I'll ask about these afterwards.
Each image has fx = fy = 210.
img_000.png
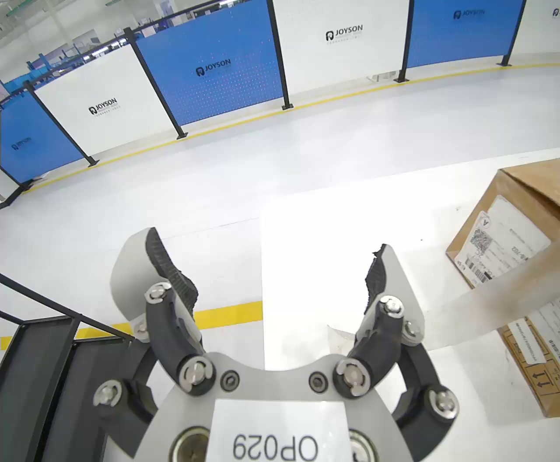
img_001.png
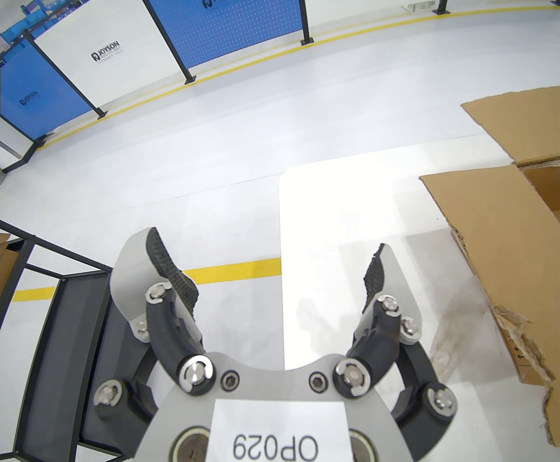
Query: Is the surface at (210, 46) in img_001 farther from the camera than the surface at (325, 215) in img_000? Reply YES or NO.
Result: YES.
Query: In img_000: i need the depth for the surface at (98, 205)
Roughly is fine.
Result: 2.0 metres.
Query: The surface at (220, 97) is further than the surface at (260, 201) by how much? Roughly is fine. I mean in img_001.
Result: 0.7 metres.
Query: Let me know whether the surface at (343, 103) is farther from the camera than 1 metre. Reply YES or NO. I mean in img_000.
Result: YES.
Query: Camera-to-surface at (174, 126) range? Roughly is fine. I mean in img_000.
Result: 2.6 metres.
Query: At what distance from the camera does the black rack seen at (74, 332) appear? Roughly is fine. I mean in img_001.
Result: 0.8 metres.
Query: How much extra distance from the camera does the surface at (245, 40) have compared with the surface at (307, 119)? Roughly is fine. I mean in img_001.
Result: 0.6 metres.
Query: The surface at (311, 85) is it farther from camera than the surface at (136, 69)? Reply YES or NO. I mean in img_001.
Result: NO.
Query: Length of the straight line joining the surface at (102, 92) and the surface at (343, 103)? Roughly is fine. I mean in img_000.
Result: 2.8 metres.
